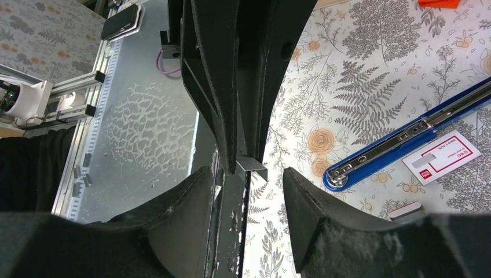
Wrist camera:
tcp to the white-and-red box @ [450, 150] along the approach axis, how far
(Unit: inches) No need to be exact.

Along the tool axis, the white-and-red box @ [450, 150] sits beyond the tool tip by 4 inches.

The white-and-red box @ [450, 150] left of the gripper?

nope

